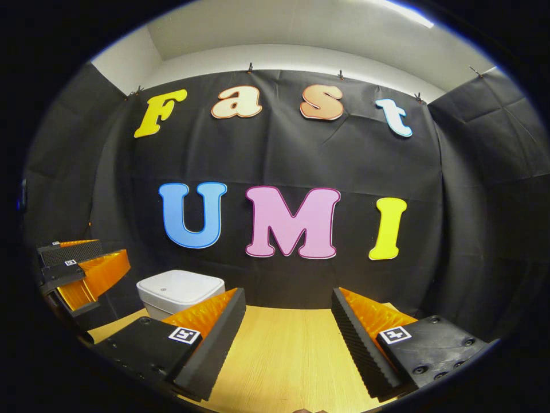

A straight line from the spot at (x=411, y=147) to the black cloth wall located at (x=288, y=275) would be 106 cm long.
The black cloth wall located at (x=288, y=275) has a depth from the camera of 84 cm.
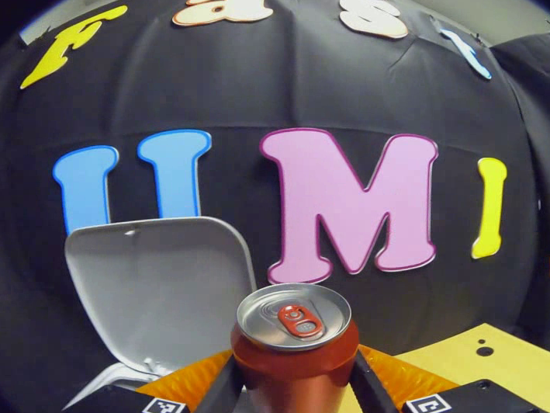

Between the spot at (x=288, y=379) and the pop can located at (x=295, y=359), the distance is 1 cm.
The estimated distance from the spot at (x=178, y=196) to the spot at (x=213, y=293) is 25 cm.
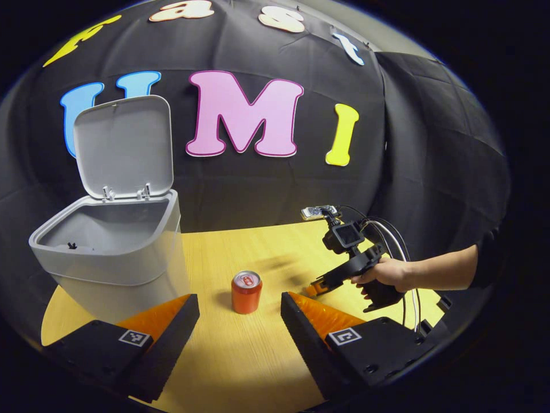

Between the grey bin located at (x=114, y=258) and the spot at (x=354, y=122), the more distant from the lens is the spot at (x=354, y=122).
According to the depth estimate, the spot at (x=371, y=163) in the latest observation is 80 cm from the camera.
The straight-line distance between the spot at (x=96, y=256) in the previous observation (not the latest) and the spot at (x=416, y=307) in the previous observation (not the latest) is 61 cm.
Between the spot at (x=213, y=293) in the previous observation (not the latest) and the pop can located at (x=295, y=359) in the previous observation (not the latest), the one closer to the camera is the pop can located at (x=295, y=359) in the previous observation (not the latest).
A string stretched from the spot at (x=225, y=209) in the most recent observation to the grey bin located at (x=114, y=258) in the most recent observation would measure 52 cm.
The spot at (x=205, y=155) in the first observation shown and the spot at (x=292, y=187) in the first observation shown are 46 cm apart.
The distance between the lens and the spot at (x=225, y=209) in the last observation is 63 cm.
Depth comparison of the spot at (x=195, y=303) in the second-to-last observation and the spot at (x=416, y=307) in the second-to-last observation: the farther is the spot at (x=416, y=307) in the second-to-last observation.
